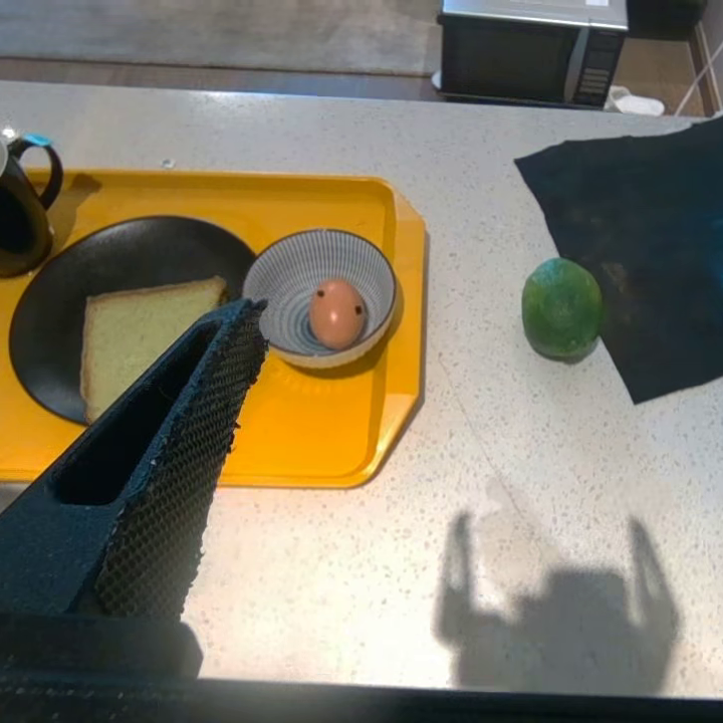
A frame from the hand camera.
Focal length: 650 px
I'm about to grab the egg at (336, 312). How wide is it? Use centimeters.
4.8 centimeters

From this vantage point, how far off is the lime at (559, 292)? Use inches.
19.5 inches

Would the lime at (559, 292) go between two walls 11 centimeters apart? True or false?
true

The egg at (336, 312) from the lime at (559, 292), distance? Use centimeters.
17.0 centimeters

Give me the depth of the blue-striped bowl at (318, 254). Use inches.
20.5 inches

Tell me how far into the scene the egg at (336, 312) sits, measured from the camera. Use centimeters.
49.5 centimeters

